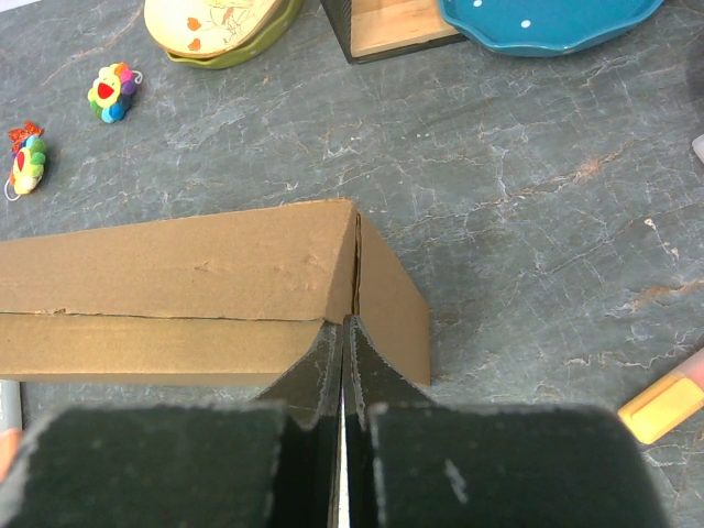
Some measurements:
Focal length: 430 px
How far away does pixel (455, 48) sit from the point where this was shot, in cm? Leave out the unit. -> 38
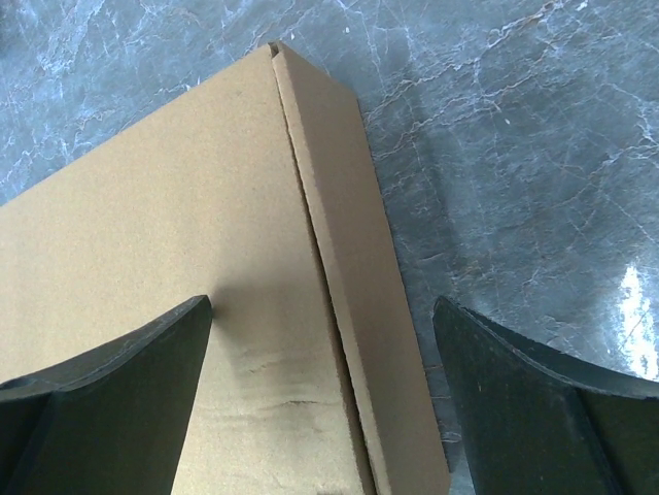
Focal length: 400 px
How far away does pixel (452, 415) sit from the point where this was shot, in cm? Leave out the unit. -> 18
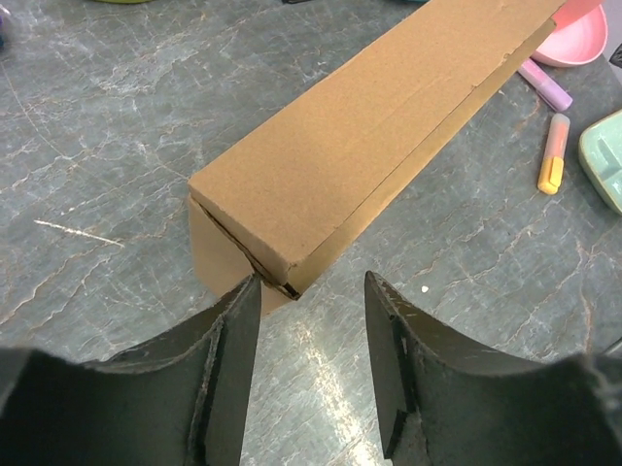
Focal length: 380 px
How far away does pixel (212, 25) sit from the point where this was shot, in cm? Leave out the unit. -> 39
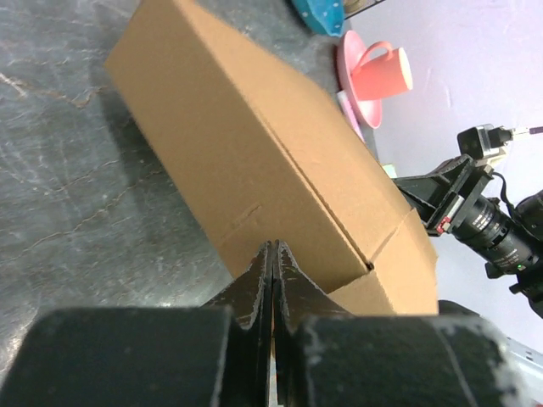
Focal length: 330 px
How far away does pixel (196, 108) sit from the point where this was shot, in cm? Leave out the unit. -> 17
